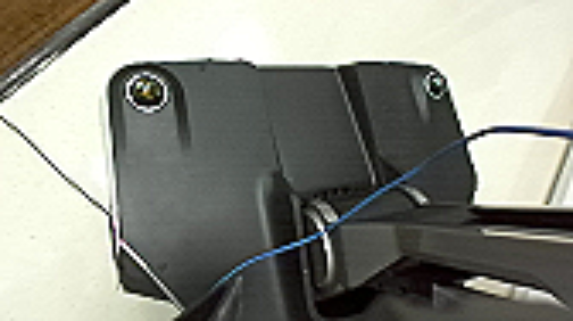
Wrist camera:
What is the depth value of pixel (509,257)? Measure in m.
0.208
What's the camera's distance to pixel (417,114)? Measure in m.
0.603
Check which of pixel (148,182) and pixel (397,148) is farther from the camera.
pixel (397,148)
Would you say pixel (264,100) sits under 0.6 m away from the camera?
yes
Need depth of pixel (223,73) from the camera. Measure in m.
0.468
